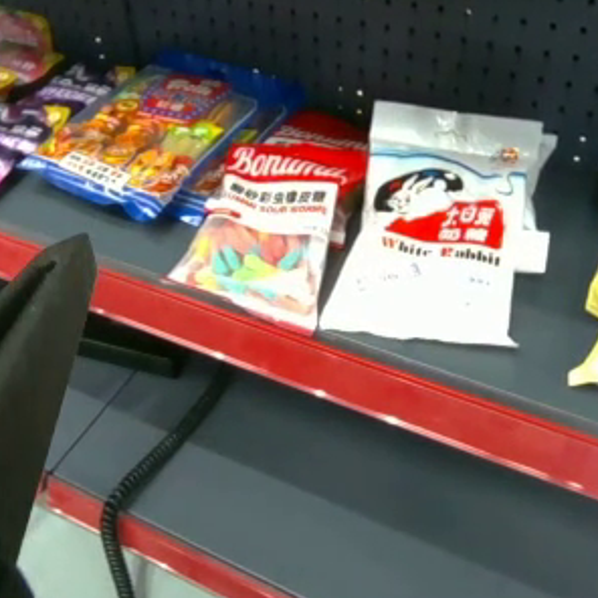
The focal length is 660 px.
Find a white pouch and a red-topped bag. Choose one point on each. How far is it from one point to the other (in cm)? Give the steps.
White pouch: pixel (425, 281), depth ~ 49.3 cm
Red-topped bag: pixel (259, 249), depth ~ 52.9 cm
Offset in the image plane ~ 12.8 cm
Depth offset = 52.9 - 49.3 = 3.6 cm
Straight-line distance = sqrt(offset in the image plane**2 + depth offset**2) = sqrt(12.8**2 + 3.6**2) = 13.3 cm
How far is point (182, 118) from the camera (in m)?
0.646
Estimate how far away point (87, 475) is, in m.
0.874
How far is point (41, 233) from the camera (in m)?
0.583
